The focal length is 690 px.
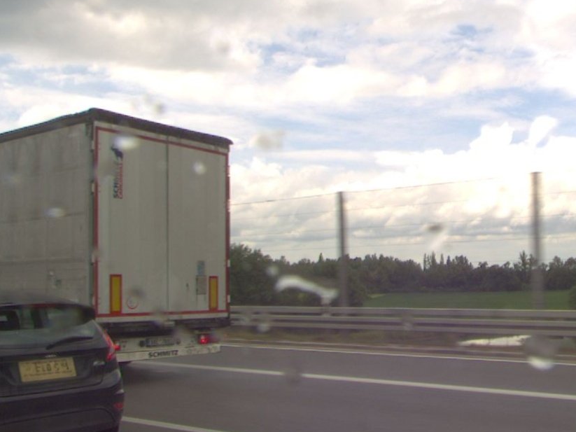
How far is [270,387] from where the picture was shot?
35.0 ft

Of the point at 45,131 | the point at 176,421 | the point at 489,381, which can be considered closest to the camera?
the point at 176,421

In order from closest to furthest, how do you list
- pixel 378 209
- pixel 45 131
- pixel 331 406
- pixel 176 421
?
pixel 176 421, pixel 331 406, pixel 45 131, pixel 378 209

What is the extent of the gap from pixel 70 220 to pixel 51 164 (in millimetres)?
964

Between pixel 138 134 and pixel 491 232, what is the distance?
30.6ft

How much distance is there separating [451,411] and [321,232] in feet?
40.9

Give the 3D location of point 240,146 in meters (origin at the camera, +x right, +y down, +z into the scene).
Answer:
(-0.71, -1.06, 11.71)

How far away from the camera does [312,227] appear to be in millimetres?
20459

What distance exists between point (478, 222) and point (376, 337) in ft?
12.7

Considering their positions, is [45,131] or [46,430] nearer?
[46,430]

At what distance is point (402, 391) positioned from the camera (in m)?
9.63

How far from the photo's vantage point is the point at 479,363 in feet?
42.0

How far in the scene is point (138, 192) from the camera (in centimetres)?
1026

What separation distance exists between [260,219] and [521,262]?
635cm

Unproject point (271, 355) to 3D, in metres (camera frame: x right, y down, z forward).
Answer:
(-0.33, 3.03, 15.78)

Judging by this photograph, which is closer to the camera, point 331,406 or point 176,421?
point 176,421

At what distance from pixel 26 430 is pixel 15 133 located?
8732mm

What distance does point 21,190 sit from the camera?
490 inches

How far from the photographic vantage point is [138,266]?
10.2 m

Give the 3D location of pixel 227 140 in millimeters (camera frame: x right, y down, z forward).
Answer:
(-891, -1128, 11443)

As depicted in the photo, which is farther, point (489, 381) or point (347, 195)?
point (347, 195)

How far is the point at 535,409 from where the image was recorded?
7.89 m

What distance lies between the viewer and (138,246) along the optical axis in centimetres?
1019
